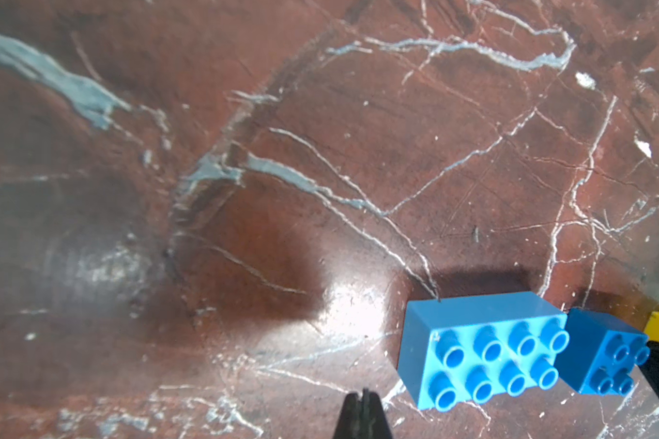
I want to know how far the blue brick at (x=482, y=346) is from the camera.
Relative to the camera, the blue brick at (x=482, y=346) sits at a depth of 115 millimeters.
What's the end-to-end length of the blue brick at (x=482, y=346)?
The longest visible dimension of the blue brick at (x=482, y=346) is 67 millimeters.
